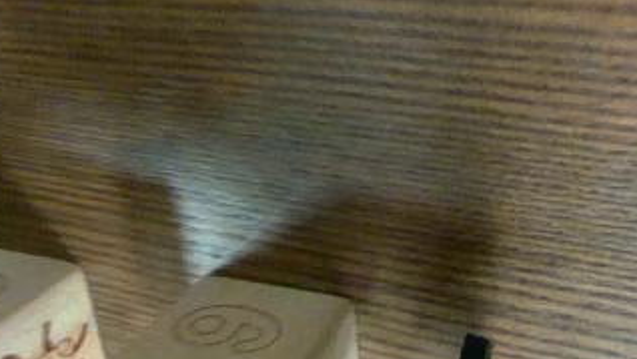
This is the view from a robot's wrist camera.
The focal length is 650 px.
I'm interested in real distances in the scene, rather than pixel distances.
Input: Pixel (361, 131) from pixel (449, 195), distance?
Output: 0.017 metres
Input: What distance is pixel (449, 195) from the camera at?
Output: 0.096 metres
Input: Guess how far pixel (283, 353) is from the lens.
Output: 0.098 metres
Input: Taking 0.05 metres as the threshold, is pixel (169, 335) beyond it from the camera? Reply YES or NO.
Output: YES
